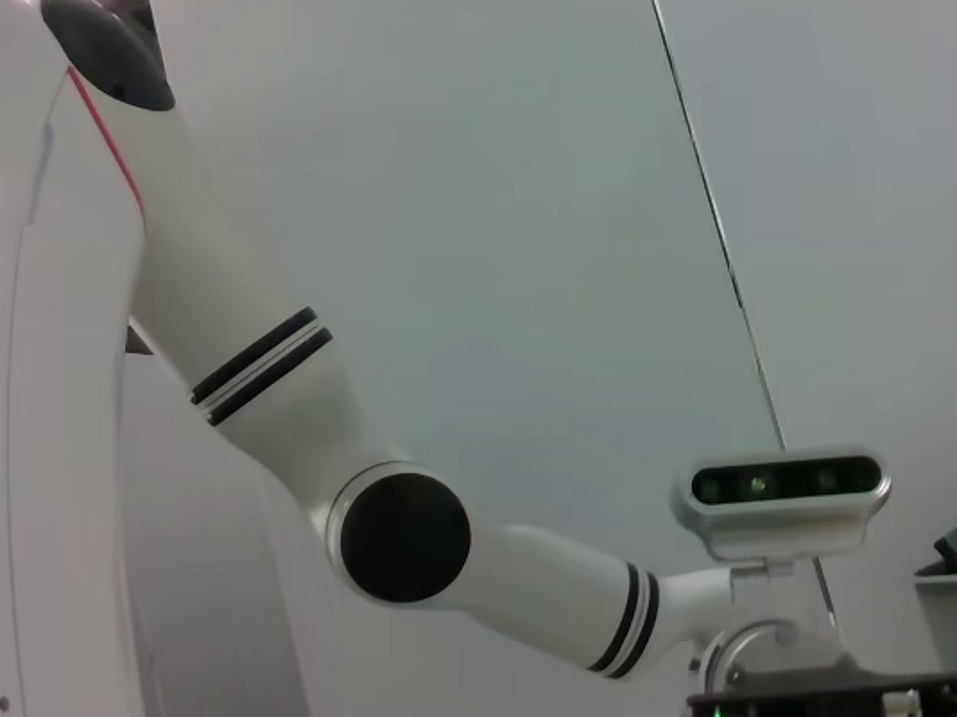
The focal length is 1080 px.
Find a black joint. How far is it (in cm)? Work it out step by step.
Pixel: (404, 542)
Edge pixels: (343, 556), (467, 521)
Span in pixels = √((467 - 343)² + (556 - 521)²) = 129 px
Physical span ≈ 5.6 cm
Depth = focal length × physical span / span in pixels = 1080 × 5.6 / 129 = 46.9 cm
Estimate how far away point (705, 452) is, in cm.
82.9
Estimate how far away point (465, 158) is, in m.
0.86
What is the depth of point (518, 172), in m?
0.86
